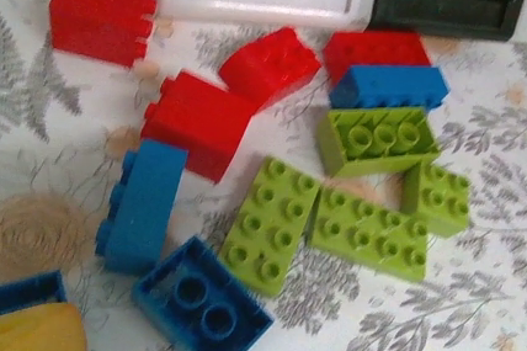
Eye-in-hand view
| TCP to the blue lego at 131,238 along tool axis (centimetres) | 7.6 |
| sideways offset of the blue brick at 193,301 from fingertips (centimetres; positive means right) | -4.9 |
| required lateral move for the blue lego at 131,238 | left |
| fingertip plane to the blue brick at 193,301 (centimetres) | 7.5 |
